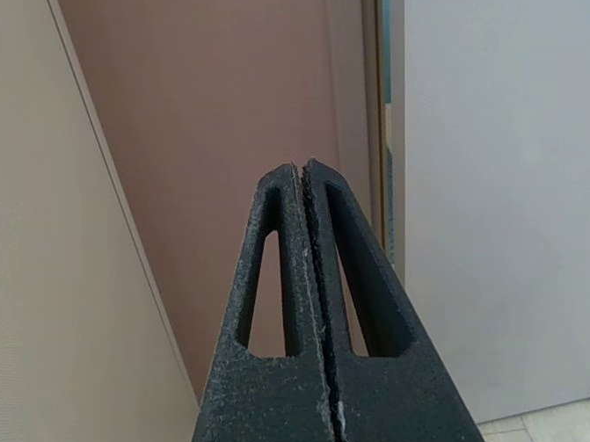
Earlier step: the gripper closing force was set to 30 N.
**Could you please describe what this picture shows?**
The picture shows a black two-fingered gripper with its fingertips together in front of a brownish-pink panel, with a pale panel on either side.

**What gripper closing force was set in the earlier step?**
30 N

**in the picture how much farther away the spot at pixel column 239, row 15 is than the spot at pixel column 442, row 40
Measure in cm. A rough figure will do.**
Looks like 8 cm.

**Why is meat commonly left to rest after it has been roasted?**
Resting allows the juices to redistribute, so the meat stays moist when it is carved.

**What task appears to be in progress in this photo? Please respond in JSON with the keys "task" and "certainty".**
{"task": "unclear; the closed gripper is facing upright panels and holds no visible object", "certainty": "low"}

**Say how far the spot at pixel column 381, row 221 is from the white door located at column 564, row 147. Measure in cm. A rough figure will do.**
Just about 20 cm.

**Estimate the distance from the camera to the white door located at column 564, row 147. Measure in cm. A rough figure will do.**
Estimated at 60 cm.

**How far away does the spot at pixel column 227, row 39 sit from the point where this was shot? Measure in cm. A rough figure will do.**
Its depth is about 60 cm.

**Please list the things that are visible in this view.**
Black gripper fingers, brownish-pink panel, pale panels, light floor

